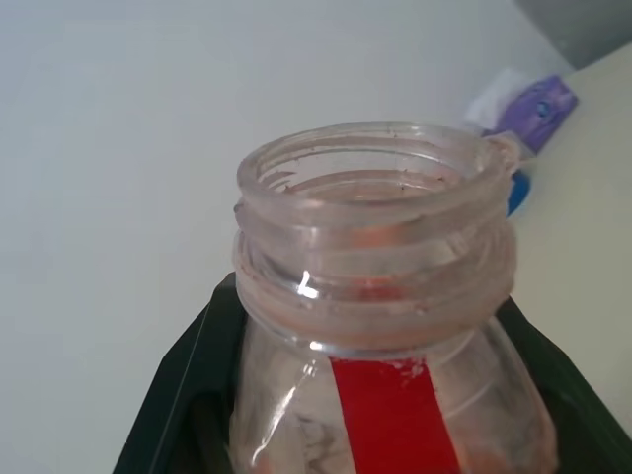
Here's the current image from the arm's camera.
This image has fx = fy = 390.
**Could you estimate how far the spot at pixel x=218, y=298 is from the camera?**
approximately 7.6 cm

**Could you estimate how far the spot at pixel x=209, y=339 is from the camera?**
approximately 6.8 cm

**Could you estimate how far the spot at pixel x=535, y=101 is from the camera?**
approximately 58.2 cm

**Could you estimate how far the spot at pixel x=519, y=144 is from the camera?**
approximately 58.2 cm

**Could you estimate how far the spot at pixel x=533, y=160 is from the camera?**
approximately 58.2 cm

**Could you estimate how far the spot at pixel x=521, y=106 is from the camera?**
approximately 59.0 cm

